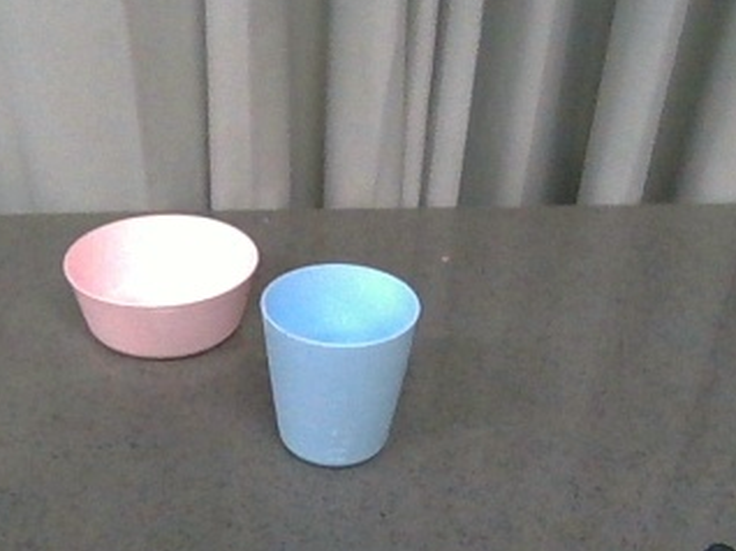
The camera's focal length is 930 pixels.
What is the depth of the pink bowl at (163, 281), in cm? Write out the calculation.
Physical span ~ 11.2 cm
Opposite edges: (72, 285), (248, 285)
Apparent span = 248 - 72 = 176 px
Distance from the camera = focal length * physical span / apparent span = 930 * 11.2 / 176 = 59.2 cm
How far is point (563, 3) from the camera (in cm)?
66.1
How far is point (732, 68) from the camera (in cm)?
68.7
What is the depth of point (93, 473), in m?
0.472
